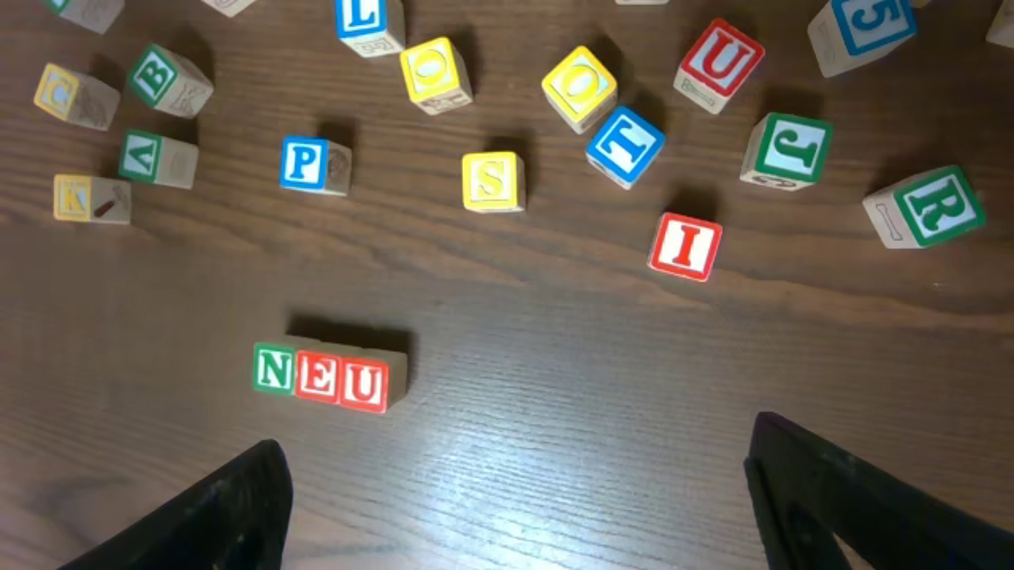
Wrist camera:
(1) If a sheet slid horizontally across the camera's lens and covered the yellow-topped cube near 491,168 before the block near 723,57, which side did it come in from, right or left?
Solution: left
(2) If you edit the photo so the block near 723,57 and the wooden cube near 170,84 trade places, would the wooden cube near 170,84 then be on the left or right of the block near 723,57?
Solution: right
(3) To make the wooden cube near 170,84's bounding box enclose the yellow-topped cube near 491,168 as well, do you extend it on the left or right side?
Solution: right
